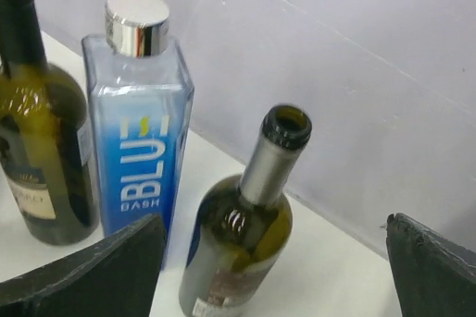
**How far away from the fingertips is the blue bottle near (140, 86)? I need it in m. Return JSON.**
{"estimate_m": 0.132}

